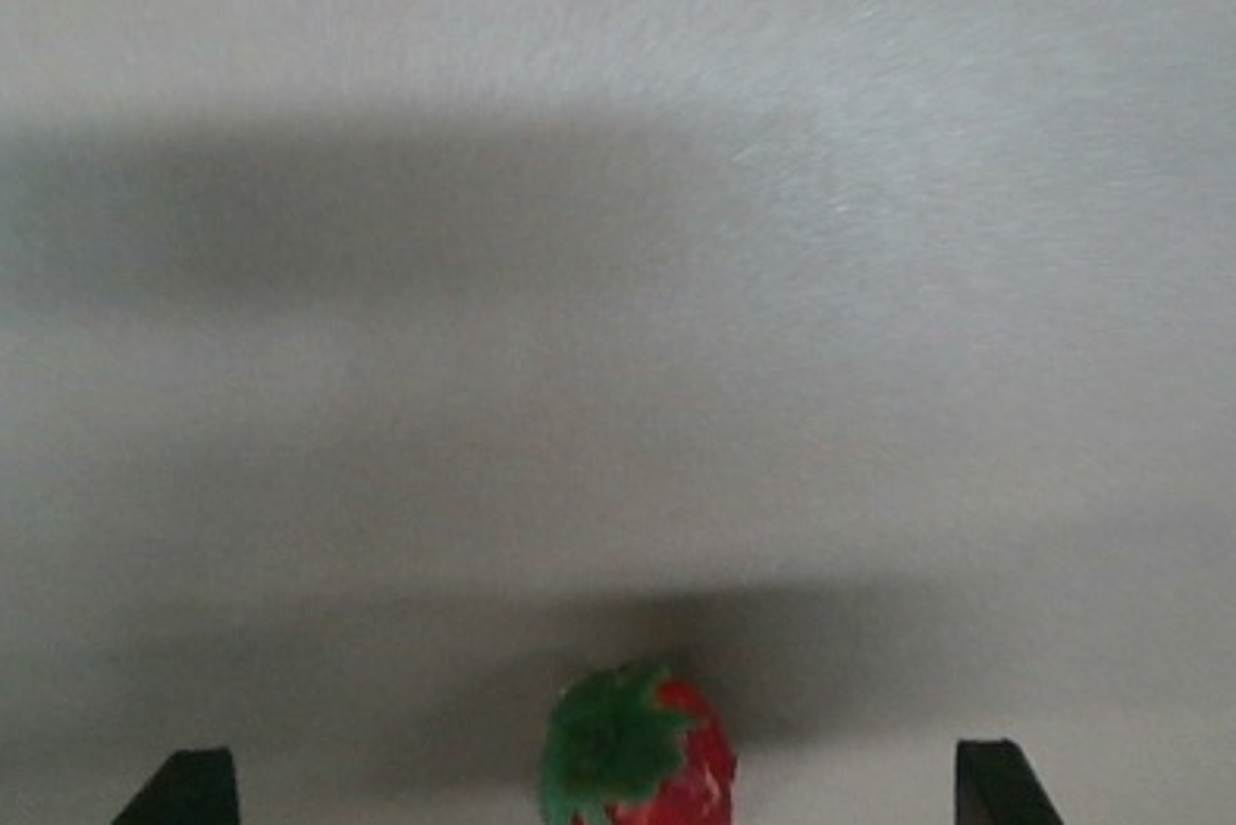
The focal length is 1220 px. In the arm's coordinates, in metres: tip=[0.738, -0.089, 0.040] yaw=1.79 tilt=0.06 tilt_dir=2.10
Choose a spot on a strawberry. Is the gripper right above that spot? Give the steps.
Strawberry: pixel (641, 757)
Where the gripper would land: (598, 646)
Offset right in the picture ≈ 0.006 m
Offset up in the picture ≈ -0.012 m
Picture right, in the arm's axes = (cos(yaw), sin(yaw)) = (cos(1.79), sin(1.79)) = (-0.217, 0.976)
Picture up, in the arm's axes = (-sin(yaw), cos(yaw)) = (-0.976, -0.217)
Move = offset right · picture right + offset up · picture up = 0.006 · (-0.217, 0.976) + (-0.012) · (-0.976, -0.217) = (0.010, 0.008) m
Goal = tip + move = (0.738, -0.089) + (0.010, 0.008) = (0.748, -0.081) m
Distance to move = √(0.010² + 0.008²) = 0.013 m
Lined up (within 0.02 m)? 0.013 < 0.02, so yes
